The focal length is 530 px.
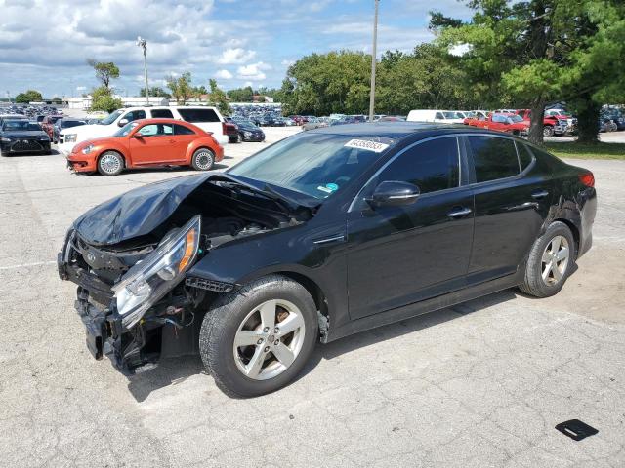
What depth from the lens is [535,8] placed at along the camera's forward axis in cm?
2350

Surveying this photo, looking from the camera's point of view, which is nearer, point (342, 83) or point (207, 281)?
point (207, 281)

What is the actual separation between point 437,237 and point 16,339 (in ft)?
10.9

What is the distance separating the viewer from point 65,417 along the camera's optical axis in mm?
3066

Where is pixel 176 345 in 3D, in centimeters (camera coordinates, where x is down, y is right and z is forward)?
(68, -83, 320)

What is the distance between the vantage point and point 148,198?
3.75 meters

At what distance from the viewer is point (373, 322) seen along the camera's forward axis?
12.3 feet

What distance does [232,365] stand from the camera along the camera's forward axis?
10.3ft

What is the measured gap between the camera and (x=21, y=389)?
3369 millimetres

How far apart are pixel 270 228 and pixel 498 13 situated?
2381 centimetres

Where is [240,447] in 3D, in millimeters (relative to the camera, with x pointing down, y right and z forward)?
(1140, -383, 2820)

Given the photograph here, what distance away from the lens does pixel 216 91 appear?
64.3 m

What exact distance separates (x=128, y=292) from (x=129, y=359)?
379 millimetres

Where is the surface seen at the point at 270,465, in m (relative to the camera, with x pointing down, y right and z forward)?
(1.18, -0.22, 2.68)

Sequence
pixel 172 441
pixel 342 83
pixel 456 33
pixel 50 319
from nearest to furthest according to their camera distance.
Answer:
pixel 172 441, pixel 50 319, pixel 456 33, pixel 342 83

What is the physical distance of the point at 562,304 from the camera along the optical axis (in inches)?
193

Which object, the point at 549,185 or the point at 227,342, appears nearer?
the point at 227,342

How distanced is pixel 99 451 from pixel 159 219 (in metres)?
1.40

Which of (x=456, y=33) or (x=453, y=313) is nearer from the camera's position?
(x=453, y=313)

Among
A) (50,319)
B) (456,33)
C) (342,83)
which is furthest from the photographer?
(342,83)

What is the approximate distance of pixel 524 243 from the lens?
466cm

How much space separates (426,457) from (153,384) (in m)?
1.79

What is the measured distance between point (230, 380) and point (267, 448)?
0.49 m
